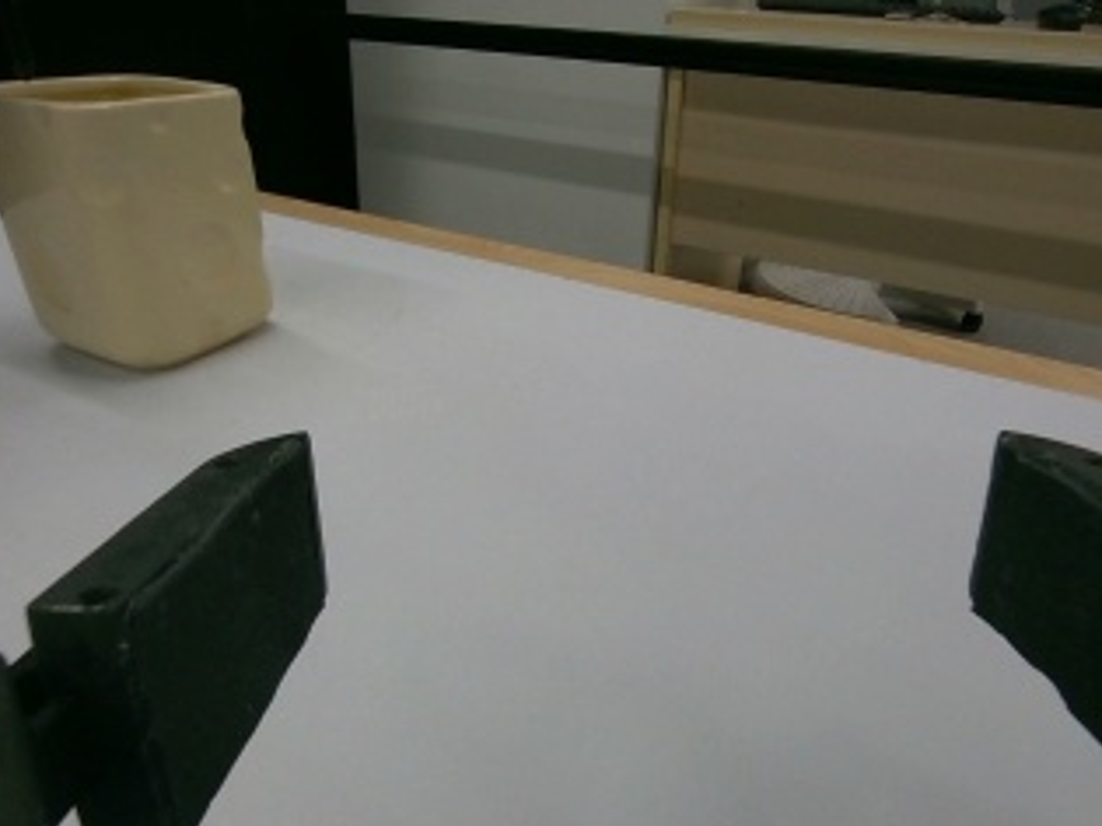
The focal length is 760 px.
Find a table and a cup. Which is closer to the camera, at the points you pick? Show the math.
Table: pixel (631, 526), depth ~ 24.8 cm
Cup: pixel (124, 211), depth ~ 29.0 cm
Compare the depths: 24.8 < 29.0
Closer to the camera: table
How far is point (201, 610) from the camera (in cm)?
6.9
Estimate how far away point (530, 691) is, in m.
0.189
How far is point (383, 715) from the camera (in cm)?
18.1
